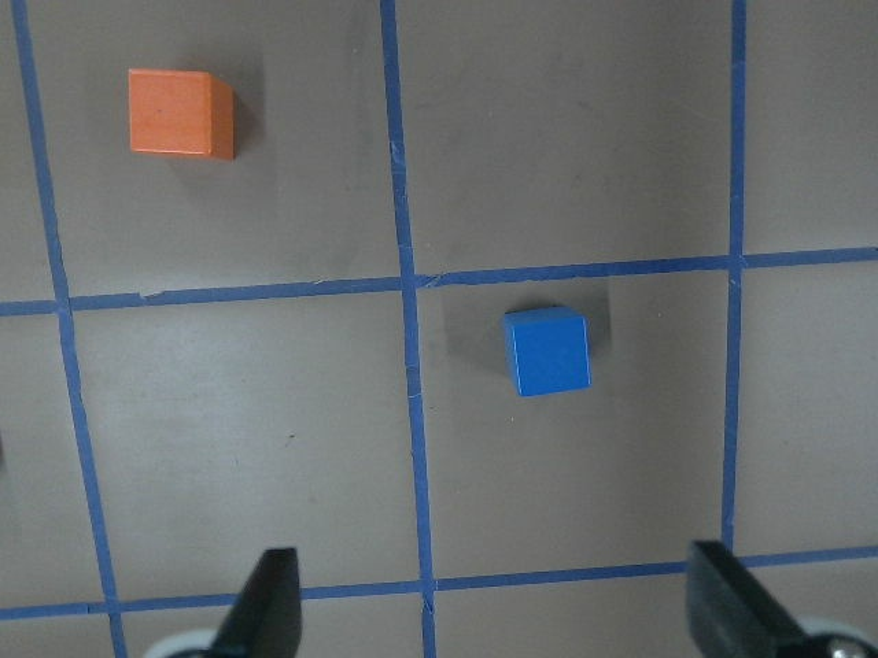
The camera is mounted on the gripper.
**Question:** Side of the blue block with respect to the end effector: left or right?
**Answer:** right

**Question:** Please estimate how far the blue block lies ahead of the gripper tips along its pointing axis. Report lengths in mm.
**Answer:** 257

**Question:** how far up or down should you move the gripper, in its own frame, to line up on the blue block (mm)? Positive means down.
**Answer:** -23

